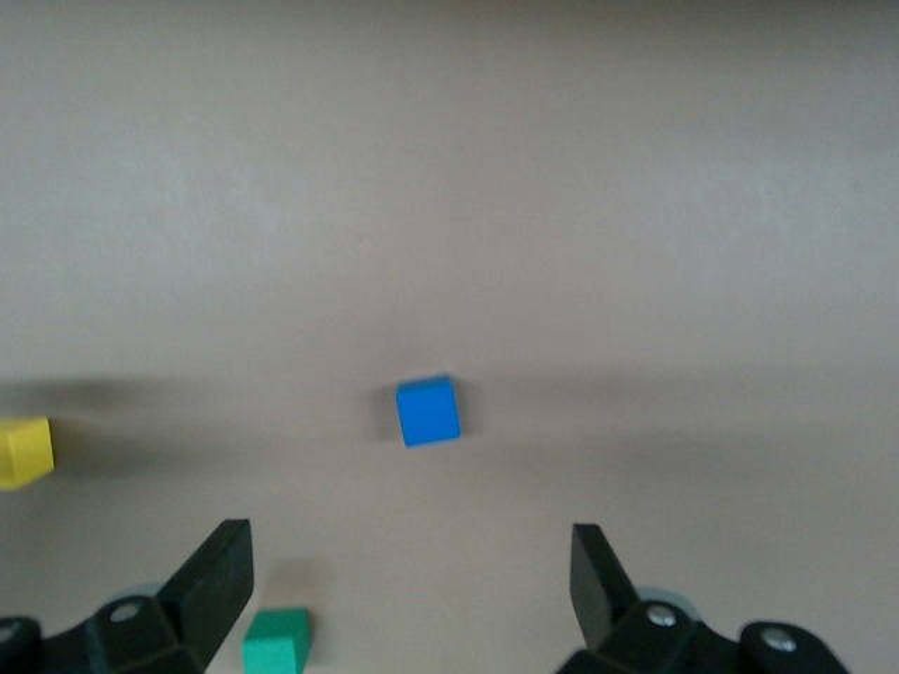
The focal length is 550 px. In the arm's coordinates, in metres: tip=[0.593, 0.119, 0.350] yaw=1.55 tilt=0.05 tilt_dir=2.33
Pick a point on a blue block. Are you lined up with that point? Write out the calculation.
Blue block: pixel (426, 400)
Going straight down, the gripper lands at: (425, 371)
Gap right in the picture ~ 0.001 m
Gap up in the picture ~ -0.019 m
Picture right, in the arm's axes = (cos(yaw), sin(yaw)) = (cos(1.55), sin(1.55)) = (0.021, 1.000)
Picture up, in the arm's axes = (-sin(yaw), cos(yaw)) = (-1.000, 0.021)
Move = gap right * picture right + gap up * picture up = 0.001 * (0.021, 1.000) + (-0.019) * (-1.000, 0.021) = (0.019, 0.001) m
Target = tip + move = (0.593, 0.119) + (0.019, 0.001) = (0.612, 0.120) m
Distance to move = sqrt(0.019**2 + 0.001**2) = 0.019 m
Lined up (within 0.02 m)? 0.019 < 0.02, so yes
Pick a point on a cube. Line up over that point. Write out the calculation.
Cube: pixel (278, 639)
Going straight down, the gripper lands at: (425, 371)
Gap right in the picture ~ -0.139 m
Gap up in the picture ~ -0.244 m
Picture right, in the arm's axes = (cos(yaw), sin(yaw)) = (cos(1.55), sin(1.55)) = (0.021, 1.000)
Picture up, in the arm's axes = (-sin(yaw), cos(yaw)) = (-1.000, 0.021)
Move = gap right * picture right + gap up * picture up = -0.139 * (0.021, 1.000) + (-0.244) * (-1.000, 0.021) = (0.241, -0.144) m
Target = tip + move = (0.593, 0.119) + (0.241, -0.144) = (0.834, -0.025) m
Distance to move = sqrt(0.241**2 + (-0.144)**2) = 0.281 m
Lined up to begin with (within 0.02 m)? 0.281 >= 0.02, so no
